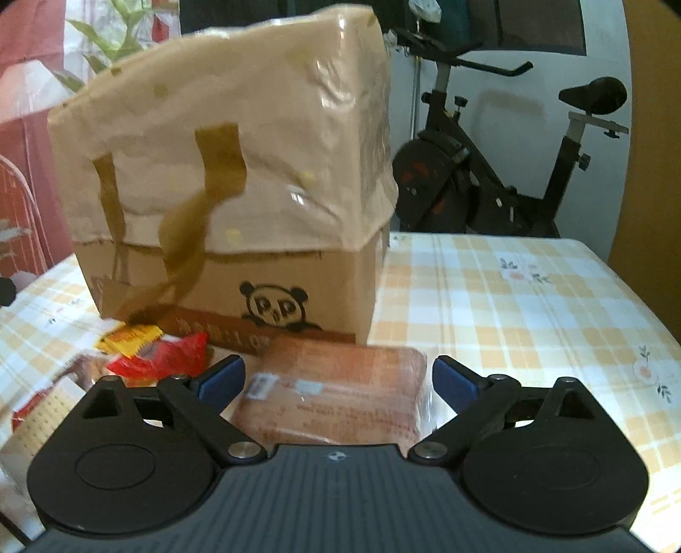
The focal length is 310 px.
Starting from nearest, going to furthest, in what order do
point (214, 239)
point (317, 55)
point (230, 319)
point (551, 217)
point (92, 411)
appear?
1. point (92, 411)
2. point (317, 55)
3. point (214, 239)
4. point (230, 319)
5. point (551, 217)

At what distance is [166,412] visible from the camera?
78 millimetres

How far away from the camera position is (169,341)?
0.708 ft

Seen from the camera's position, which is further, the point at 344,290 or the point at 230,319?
the point at 230,319

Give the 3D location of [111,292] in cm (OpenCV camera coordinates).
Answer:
(-21.1, 1.0, 24.4)

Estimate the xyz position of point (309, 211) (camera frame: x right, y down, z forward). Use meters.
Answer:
(-0.014, -0.034, 0.155)

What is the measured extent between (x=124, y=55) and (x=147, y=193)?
2.225 ft

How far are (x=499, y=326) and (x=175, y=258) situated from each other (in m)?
0.242

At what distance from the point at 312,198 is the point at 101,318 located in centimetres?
28.5

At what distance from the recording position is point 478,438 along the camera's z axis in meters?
0.061

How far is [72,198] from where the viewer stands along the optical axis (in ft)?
0.657

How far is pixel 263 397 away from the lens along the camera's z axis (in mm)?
138

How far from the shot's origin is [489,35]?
104.0cm

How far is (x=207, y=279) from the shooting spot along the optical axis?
197 mm

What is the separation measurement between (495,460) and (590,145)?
1.226 m

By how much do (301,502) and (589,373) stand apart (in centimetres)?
23.1

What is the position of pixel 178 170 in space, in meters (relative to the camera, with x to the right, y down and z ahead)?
(-0.091, -0.064, 0.160)

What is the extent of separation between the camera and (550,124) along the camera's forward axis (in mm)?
903

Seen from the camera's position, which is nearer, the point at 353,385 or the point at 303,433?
the point at 303,433

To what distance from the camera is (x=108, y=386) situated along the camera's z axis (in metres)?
0.072

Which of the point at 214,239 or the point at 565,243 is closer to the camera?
the point at 214,239

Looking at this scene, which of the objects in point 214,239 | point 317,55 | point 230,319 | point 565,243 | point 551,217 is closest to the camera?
point 317,55
